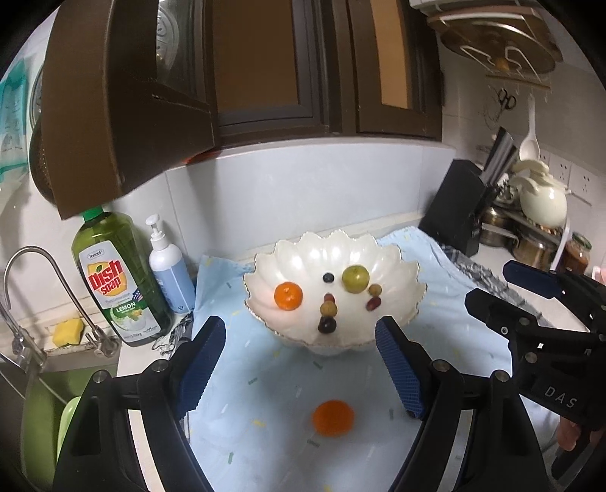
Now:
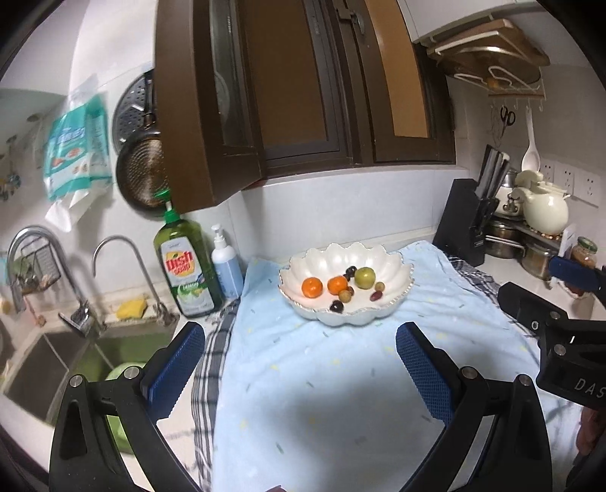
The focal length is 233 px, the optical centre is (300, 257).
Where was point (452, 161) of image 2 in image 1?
[437, 138]
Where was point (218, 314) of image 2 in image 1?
[167, 339]
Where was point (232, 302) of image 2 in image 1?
[183, 319]
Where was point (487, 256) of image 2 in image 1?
[480, 244]
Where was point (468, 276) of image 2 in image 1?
[467, 270]
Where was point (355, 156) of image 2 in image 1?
[334, 124]
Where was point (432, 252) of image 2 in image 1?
[423, 240]
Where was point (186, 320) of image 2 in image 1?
[130, 348]
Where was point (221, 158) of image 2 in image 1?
[146, 100]
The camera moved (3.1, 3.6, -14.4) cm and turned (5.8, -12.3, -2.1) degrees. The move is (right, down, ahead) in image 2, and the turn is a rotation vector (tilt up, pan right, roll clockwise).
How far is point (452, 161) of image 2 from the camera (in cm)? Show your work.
In image 1: (437, 138)
Lens distortion: too large to triangulate
Depth ≈ 65.7 cm
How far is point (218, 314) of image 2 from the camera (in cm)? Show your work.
In image 1: (167, 339)
Lens distortion: too large to triangulate
Depth ≈ 50.2 cm
